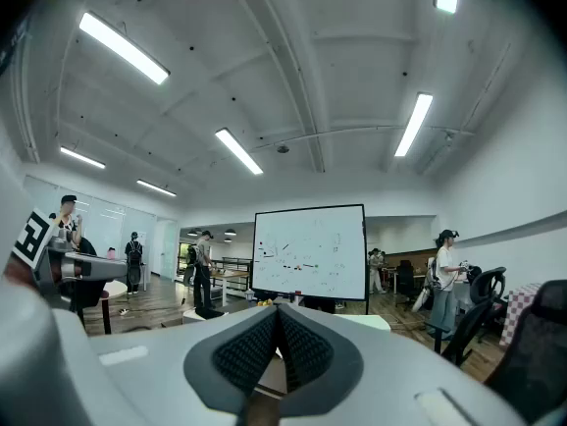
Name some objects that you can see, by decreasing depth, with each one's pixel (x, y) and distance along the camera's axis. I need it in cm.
1. black office chair: [405, 272]; 290.6 cm
2. black backpack: [192, 257]; 258.2 cm
3. ceiling light: [224, 134]; 176.1 cm
4. whiteboard: [321, 252]; 140.4 cm

